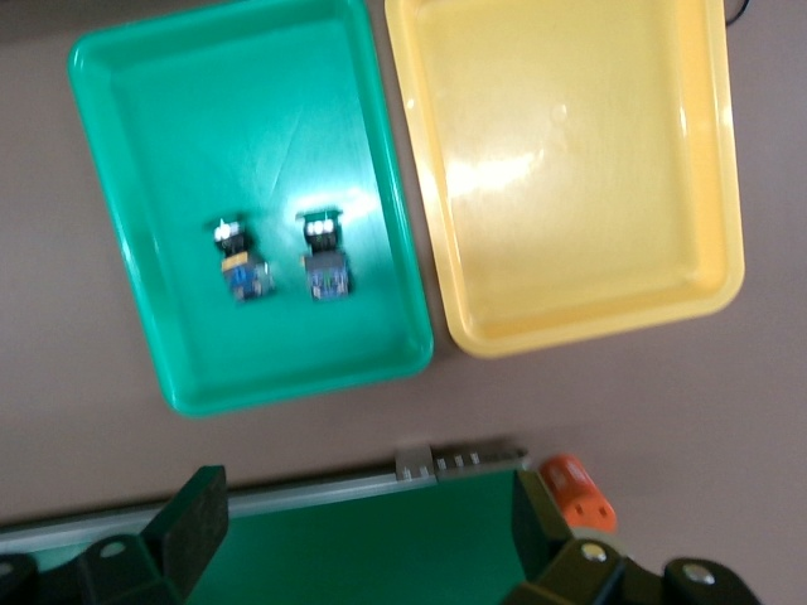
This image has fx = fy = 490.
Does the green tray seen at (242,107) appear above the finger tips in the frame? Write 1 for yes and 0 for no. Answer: 1.
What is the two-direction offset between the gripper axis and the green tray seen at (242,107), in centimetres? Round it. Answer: 13cm left, then 20cm up.
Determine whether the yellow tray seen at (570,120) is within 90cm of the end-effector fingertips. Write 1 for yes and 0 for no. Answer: 1
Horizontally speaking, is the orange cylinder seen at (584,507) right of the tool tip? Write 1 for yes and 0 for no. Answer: 1
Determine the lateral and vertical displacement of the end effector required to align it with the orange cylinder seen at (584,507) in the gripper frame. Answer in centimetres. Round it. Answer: 16cm right, then 14cm down.
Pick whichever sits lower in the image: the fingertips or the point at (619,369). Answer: The fingertips.
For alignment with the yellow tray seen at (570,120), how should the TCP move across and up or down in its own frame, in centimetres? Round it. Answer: 16cm right, then 19cm up.
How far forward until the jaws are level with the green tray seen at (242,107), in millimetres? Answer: 291mm.
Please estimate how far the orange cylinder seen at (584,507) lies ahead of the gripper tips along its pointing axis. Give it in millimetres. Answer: 228mm.
